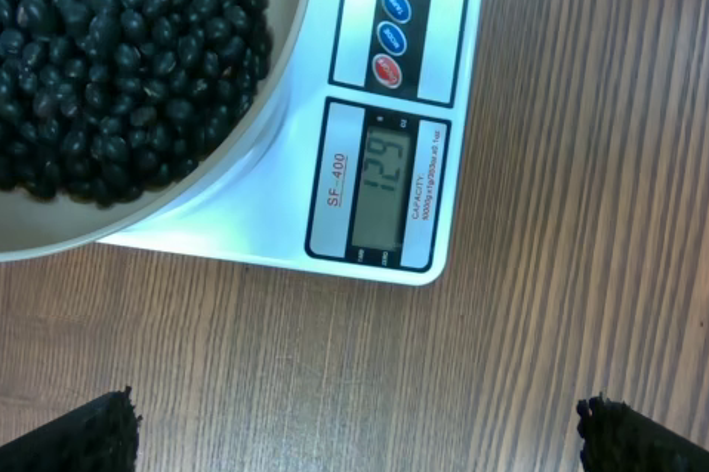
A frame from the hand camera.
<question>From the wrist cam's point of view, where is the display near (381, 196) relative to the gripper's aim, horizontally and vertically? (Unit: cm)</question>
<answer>Right: 0.4 cm, up: 0.3 cm</answer>
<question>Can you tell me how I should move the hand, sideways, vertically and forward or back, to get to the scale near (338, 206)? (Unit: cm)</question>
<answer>Left: 1.4 cm, up: 0.0 cm, forward: 11.9 cm</answer>
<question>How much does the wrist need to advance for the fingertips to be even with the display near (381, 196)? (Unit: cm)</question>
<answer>12.3 cm</answer>
